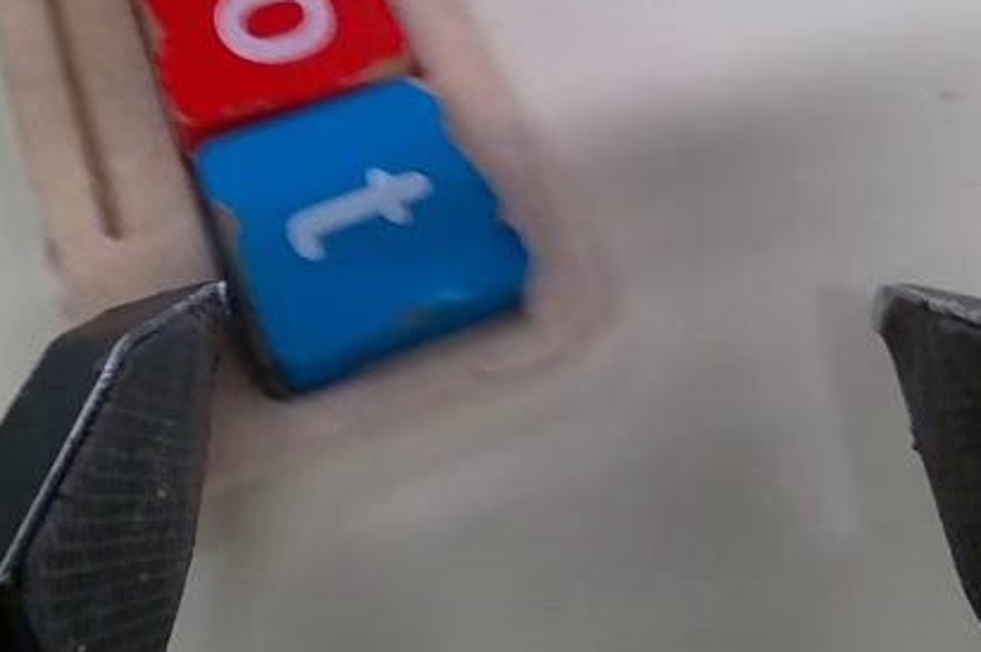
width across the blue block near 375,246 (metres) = 0.030
